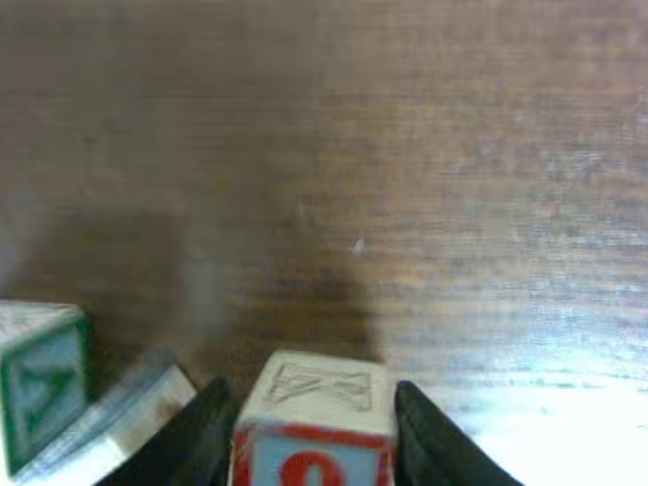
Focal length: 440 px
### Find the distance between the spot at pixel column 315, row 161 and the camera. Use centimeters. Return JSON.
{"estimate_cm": 10.5}

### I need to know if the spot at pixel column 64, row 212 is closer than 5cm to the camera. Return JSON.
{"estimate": false}

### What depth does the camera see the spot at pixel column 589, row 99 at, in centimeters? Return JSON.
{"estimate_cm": 9.8}

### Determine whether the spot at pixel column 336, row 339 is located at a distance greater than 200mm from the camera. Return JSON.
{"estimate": false}

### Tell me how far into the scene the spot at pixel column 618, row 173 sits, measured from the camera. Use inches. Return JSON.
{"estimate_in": 3.9}

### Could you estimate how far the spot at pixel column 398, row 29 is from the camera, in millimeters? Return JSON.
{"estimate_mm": 99}

